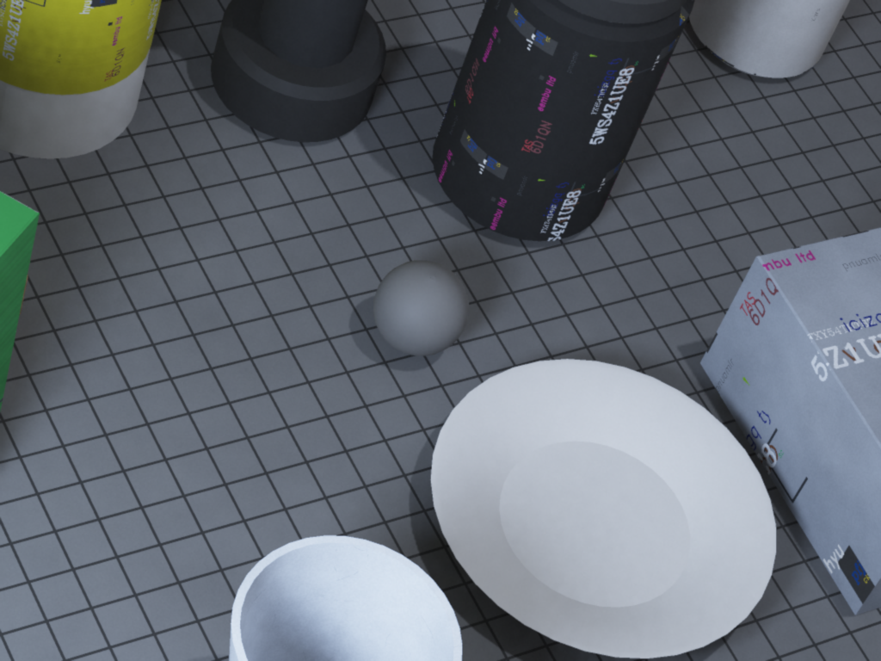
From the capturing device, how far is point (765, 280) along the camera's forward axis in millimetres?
1073

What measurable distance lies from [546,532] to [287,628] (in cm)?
14.0

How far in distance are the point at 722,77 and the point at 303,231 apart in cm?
24.4

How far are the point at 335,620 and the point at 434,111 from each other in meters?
0.311

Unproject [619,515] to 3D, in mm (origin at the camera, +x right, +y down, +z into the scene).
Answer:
(73, 75, 1063)

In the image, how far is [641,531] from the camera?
1061mm

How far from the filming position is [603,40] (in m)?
1.048

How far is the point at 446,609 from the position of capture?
36.30 inches

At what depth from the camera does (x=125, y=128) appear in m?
1.133

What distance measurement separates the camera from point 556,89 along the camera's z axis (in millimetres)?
1072

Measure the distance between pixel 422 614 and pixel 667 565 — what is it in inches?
6.12

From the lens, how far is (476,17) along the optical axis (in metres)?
1.231

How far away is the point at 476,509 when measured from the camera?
1039 millimetres

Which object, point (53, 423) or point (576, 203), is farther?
point (576, 203)

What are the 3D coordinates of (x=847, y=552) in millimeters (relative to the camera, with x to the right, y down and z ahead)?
(165, 90, 1061)

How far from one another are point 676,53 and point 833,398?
261 millimetres

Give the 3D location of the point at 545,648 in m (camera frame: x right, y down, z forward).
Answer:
(0.041, 0.124, 1.019)

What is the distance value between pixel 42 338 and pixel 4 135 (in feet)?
0.333

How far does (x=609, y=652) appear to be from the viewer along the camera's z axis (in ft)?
3.290
